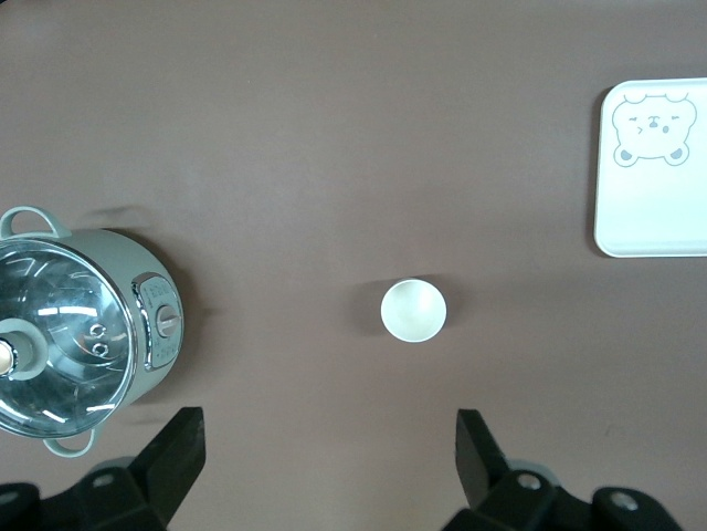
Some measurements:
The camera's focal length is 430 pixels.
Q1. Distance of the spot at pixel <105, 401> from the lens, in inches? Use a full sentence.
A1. Along the camera's viewing axis, the spot at pixel <105, 401> is 20.7 in out.

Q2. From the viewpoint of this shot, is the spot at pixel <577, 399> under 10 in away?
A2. No

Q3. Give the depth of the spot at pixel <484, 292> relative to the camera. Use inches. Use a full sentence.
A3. The distance between the lens and the spot at pixel <484, 292> is 23.2 in.

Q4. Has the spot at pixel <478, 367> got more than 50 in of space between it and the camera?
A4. No

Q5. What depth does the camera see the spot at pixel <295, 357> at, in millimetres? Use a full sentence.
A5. Looking through the camera, the spot at pixel <295, 357> is about 620 mm away.

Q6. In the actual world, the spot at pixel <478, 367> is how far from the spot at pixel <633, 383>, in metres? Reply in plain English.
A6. Straight-line distance, the spot at pixel <478, 367> to the spot at pixel <633, 383>: 0.215 m.

